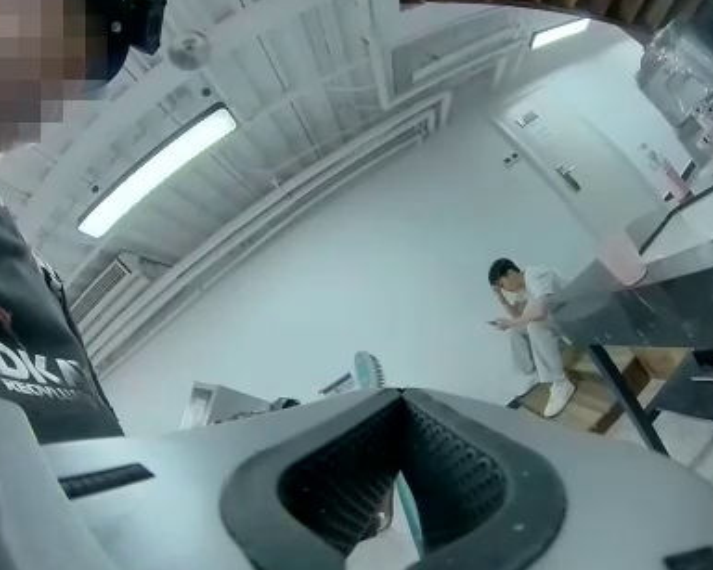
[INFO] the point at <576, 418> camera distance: 117.0 cm
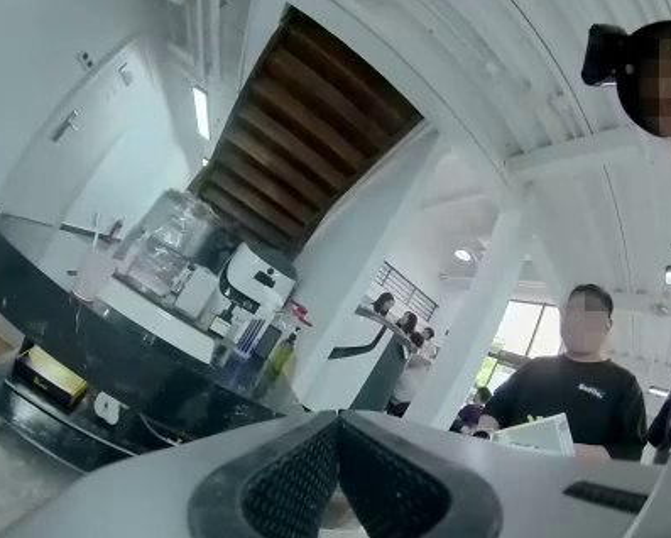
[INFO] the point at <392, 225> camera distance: 148.4 cm
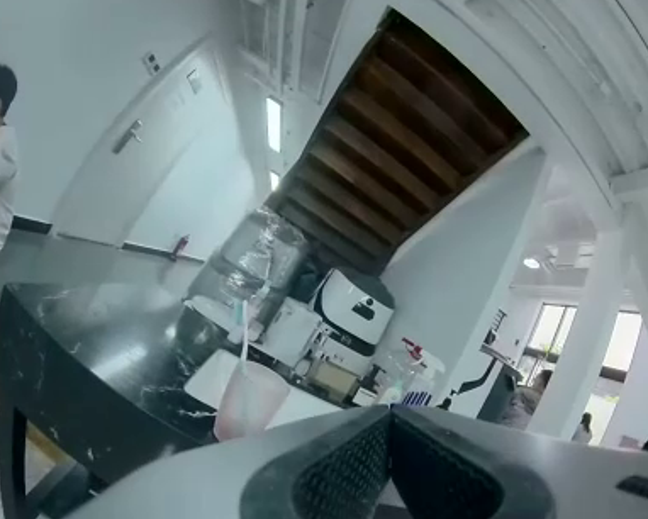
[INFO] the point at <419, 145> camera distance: 179.9 cm
